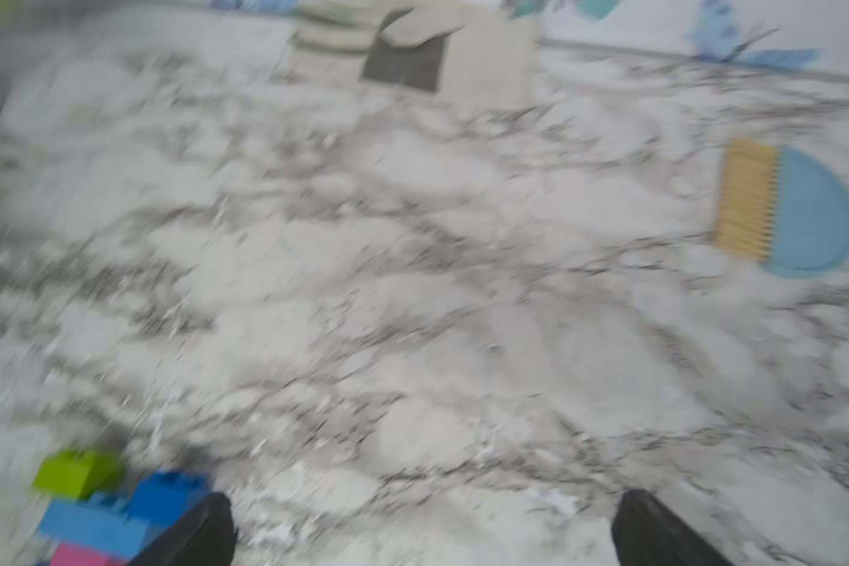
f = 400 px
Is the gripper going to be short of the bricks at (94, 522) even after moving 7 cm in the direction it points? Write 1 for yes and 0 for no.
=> 1
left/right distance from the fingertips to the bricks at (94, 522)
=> 18.6 cm left
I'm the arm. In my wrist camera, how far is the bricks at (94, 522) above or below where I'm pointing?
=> 12.7 cm down
